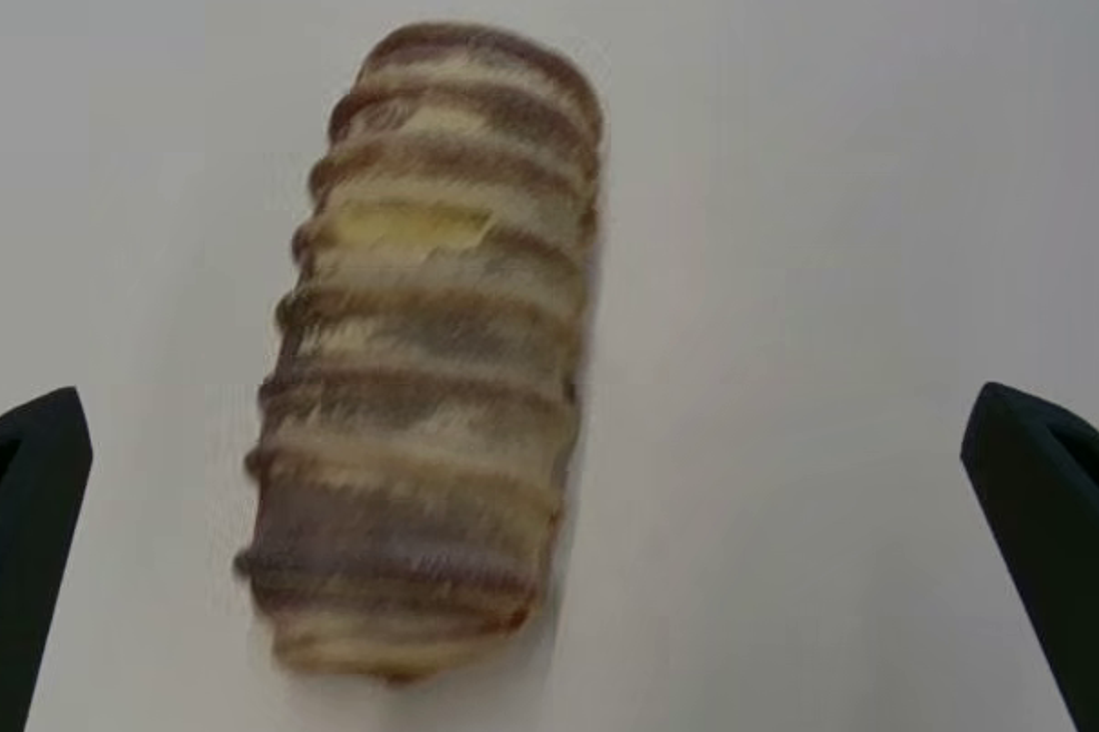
Query: For a two-finger grasp, how wide is the loaf in millimeters? Answer in JSON.
Result: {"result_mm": 66}
Query: The loaf length in millimeters? Answer in JSON.
Result: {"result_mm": 144}
Query: What's the camera's distance to the loaf in millimeters? Answer in JSON.
Result: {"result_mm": 236}
